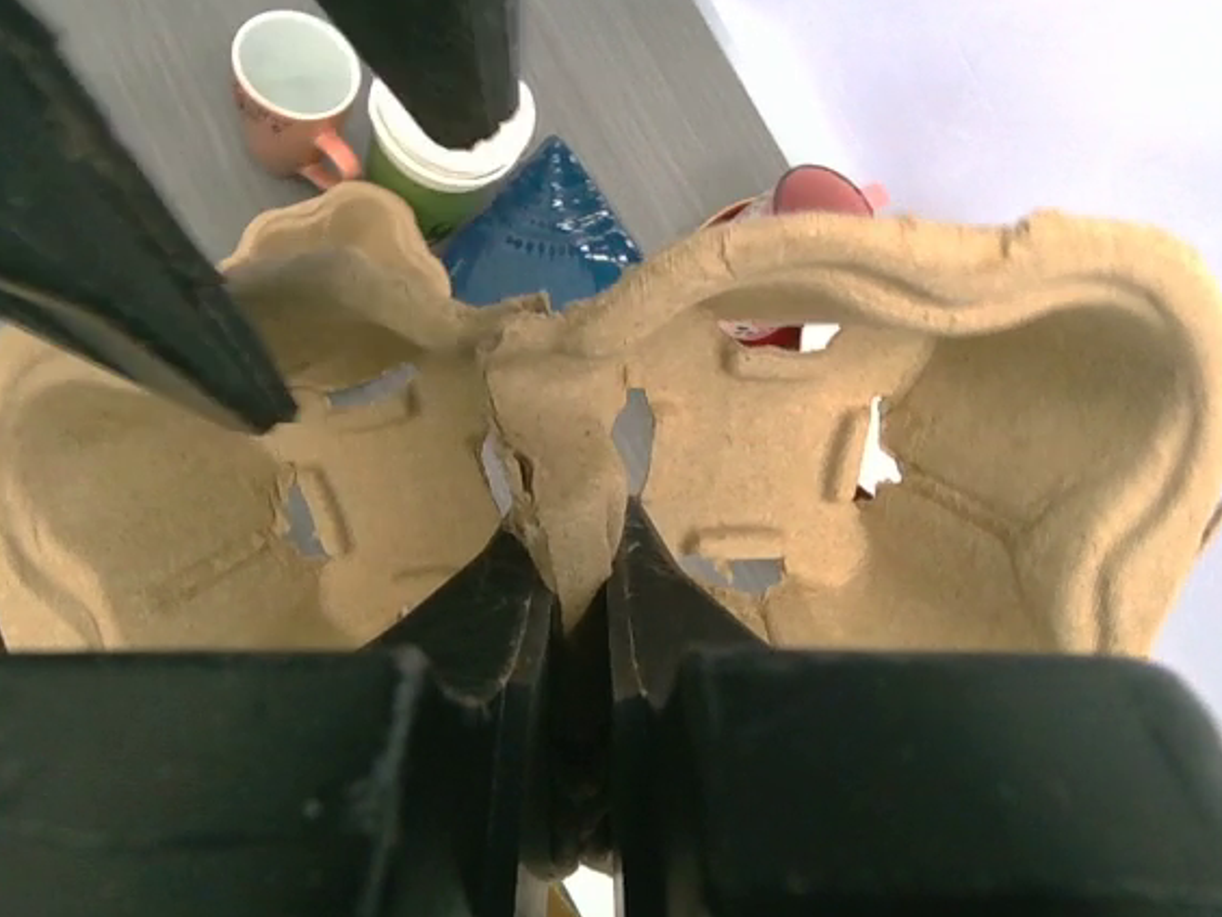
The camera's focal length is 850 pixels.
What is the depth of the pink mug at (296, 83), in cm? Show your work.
Real size: about 8.9 cm
Edges: (296, 14), (296, 172)
Apparent size = 172 - 14 = 158 px
Distance = focal length * real size / apparent size = 850 * 8.9 / 158 = 47.9 cm
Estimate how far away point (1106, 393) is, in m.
0.12
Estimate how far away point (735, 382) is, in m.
0.13
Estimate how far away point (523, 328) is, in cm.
9.2
